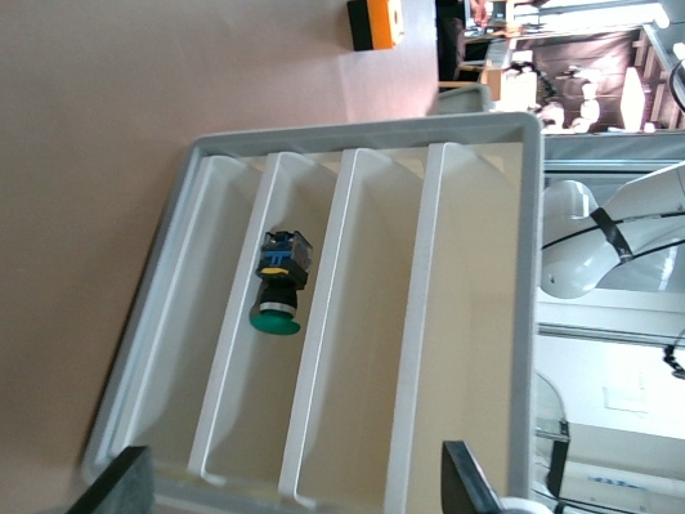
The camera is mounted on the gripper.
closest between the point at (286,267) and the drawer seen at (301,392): The drawer seen at (301,392)
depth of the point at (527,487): 0.263 m
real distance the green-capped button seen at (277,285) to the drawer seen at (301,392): 0.098 m
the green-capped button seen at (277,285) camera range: 0.385 m
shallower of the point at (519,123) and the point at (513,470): The point at (513,470)
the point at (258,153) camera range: 0.423 m
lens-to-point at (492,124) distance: 0.354 m
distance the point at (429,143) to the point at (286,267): 0.143 m
